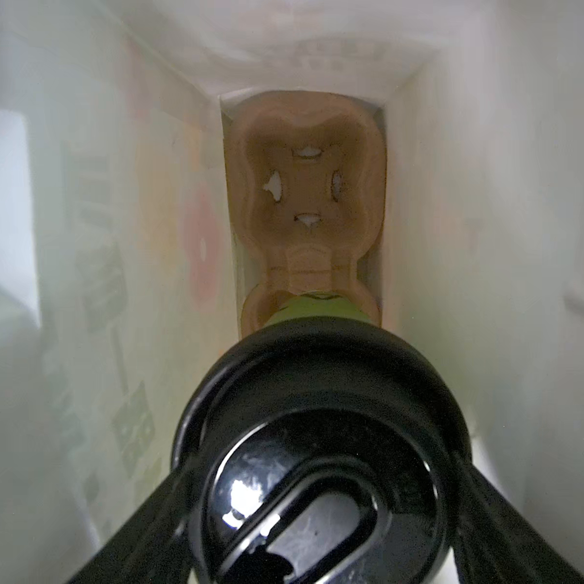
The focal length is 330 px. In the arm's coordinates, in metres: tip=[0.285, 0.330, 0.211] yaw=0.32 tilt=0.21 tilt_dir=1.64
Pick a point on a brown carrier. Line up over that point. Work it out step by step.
Brown carrier: at (306, 168)
Where the gripper would land: (318, 475)
Error right in the picture ~ 0.001 m
Error up in the picture ~ 0.092 m
Picture right, in the arm's axes = (cos(yaw), sin(yaw)) = (cos(0.32), sin(0.32)) = (0.949, 0.315)
Picture up, in the arm's axes = (-sin(yaw), cos(yaw)) = (-0.315, 0.949)
Move = error right * picture right + error up * picture up = 0.001 * (0.949, 0.315) + 0.092 * (-0.315, 0.949) = (-0.028, 0.088) m
Target = tip + move = (0.285, 0.330) + (-0.028, 0.088) = (0.257, 0.418) m
Distance to move = sqrt((-0.028)**2 + 0.088**2) = 0.092 m
Lined up already (within 0.02 m)? 0.092 >= 0.02, so no
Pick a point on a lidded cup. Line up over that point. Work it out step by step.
Lidded cup: at (322, 394)
Where the gripper would land: (318, 475)
Error right in the picture ~ 0.000 m
Error up in the picture ~ 0.032 m
Picture right, in the arm's axes = (cos(yaw), sin(yaw)) = (cos(0.32), sin(0.32)) = (0.949, 0.315)
Picture up, in the arm's axes = (-sin(yaw), cos(yaw)) = (-0.315, 0.949)
Move = error right * picture right + error up * picture up = 0.000 * (0.949, 0.315) + 0.032 * (-0.315, 0.949) = (-0.010, 0.030) m
Target = tip + move = (0.285, 0.330) + (-0.010, 0.030) = (0.275, 0.360) m
Distance to move = sqrt((-0.010)**2 + 0.030**2) = 0.032 m
Lined up already (within 0.02 m)? 0.032 >= 0.02, so no
